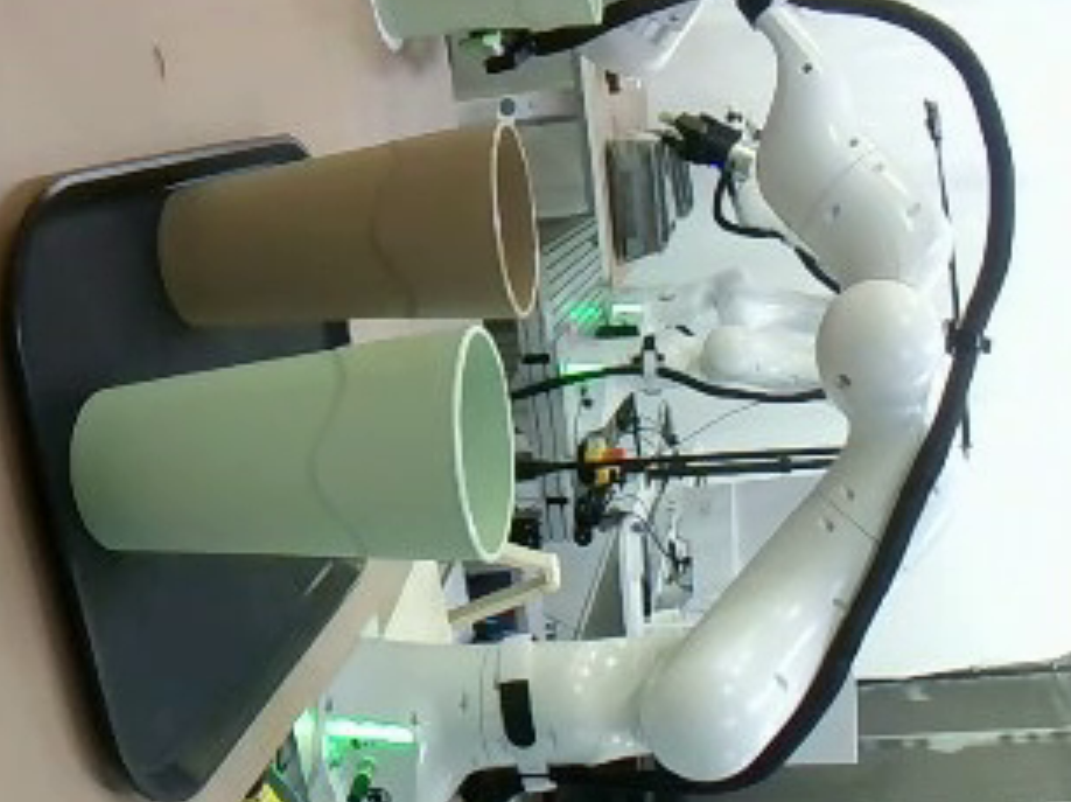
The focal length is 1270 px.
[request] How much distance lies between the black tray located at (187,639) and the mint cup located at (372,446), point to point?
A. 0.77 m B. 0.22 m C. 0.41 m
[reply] B. 0.22 m
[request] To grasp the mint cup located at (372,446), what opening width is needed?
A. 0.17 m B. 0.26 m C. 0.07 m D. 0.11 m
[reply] C. 0.07 m
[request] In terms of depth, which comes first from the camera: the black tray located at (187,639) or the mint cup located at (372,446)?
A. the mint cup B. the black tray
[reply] A. the mint cup
